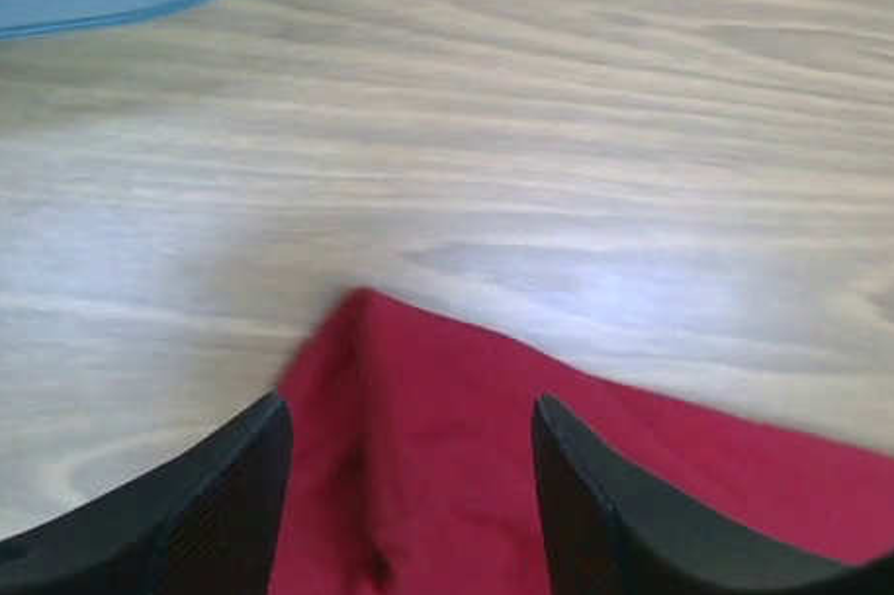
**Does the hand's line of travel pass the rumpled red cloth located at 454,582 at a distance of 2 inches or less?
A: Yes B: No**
B: No

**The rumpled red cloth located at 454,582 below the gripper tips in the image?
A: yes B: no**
A: yes

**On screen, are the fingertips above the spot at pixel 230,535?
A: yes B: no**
A: yes

